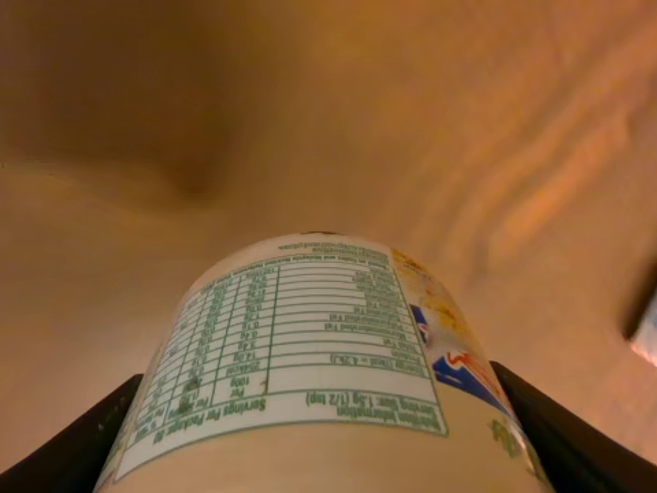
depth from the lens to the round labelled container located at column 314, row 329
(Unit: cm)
6.4 cm

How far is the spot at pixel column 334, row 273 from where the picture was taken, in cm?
7.7 cm

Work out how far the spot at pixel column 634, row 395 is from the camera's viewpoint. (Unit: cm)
26.3 cm

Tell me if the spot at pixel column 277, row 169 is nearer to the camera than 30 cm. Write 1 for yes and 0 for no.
1

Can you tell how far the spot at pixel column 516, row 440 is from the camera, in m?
0.063 m

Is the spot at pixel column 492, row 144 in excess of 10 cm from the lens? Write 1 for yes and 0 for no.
1

